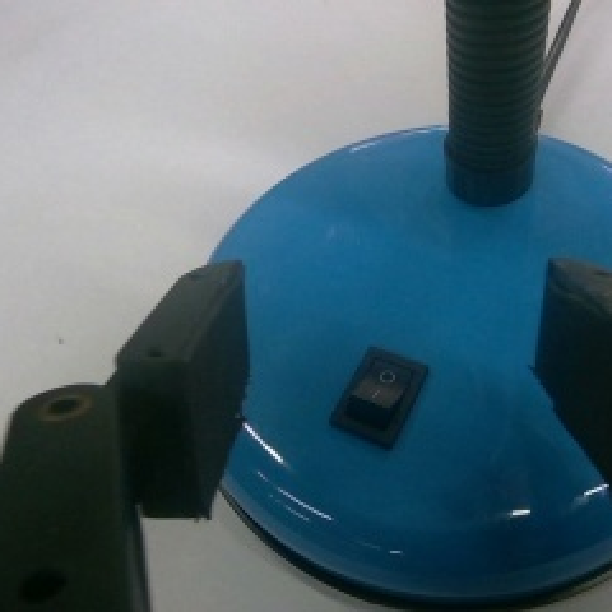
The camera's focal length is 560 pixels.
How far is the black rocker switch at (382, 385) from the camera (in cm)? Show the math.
Physical size ≈ 2.0 cm
Opposite edges: (361, 434), (396, 355)
Size in pixels = √((396 − 361)² + (434 − 355)²) = 86 px
Depth = focal length × physical size / size in pixels = 560 × 2.0 / 86 = 13.0 cm
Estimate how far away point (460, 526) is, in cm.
10.7
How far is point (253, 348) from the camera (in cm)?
13.5
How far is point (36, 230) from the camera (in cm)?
21.1
